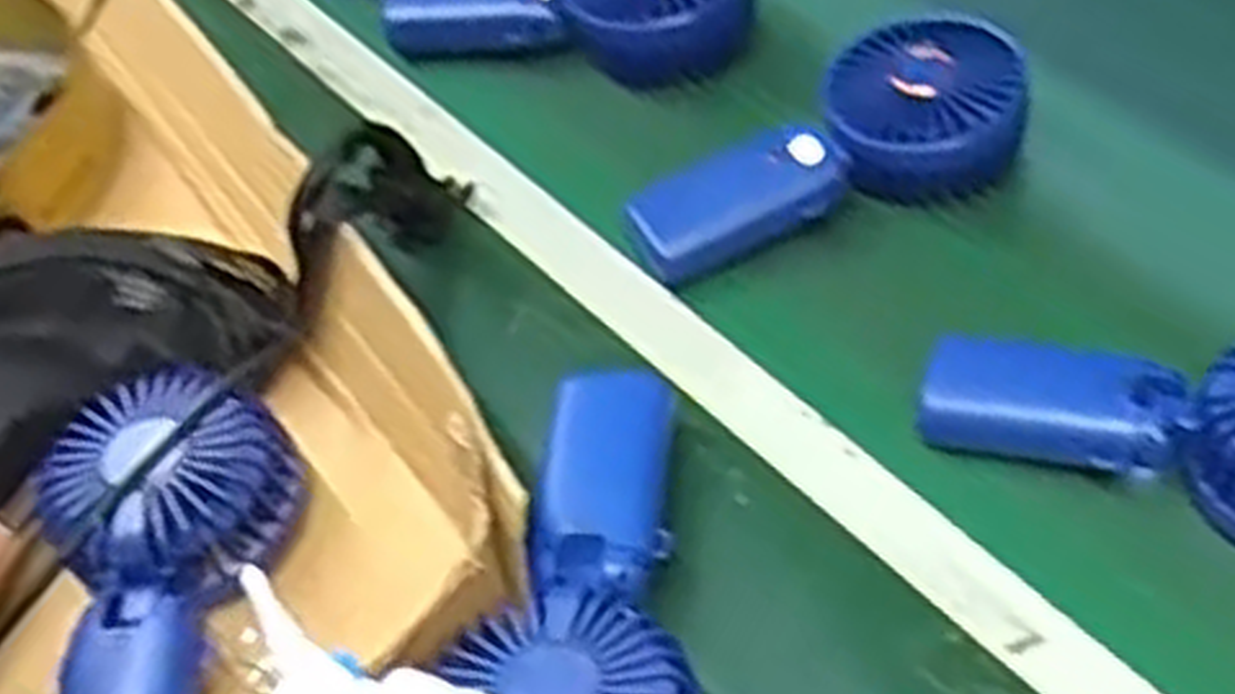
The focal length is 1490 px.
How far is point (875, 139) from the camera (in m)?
0.615
